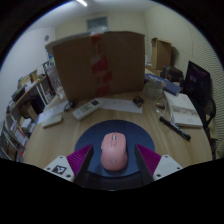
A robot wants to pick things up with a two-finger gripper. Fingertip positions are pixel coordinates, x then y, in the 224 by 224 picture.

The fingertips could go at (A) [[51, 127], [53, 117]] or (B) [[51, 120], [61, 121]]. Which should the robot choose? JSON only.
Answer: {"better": "A", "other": "finger_hits_object"}

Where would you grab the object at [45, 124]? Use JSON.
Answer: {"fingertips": [[50, 129], [53, 116]]}

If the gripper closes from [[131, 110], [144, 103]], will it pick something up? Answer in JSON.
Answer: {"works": false, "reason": "slips"}

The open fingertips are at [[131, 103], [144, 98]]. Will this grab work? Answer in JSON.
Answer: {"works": true}

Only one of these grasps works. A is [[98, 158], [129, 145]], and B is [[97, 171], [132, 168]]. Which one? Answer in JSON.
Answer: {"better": "A", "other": "slips"}

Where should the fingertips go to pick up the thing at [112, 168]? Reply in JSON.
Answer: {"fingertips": [[98, 151], [130, 149]]}

